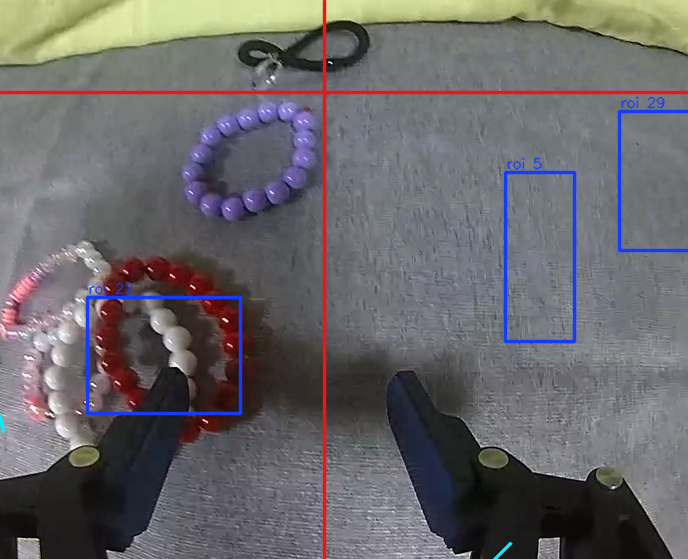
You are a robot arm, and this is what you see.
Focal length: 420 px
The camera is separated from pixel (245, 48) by 176 mm.
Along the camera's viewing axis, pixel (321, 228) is 160 mm out.
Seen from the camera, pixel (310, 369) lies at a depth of 141 mm.
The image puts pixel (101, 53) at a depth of 204 mm.
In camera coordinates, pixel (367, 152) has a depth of 173 mm.
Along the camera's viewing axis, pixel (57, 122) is 184 mm out.
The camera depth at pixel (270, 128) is 173 mm.
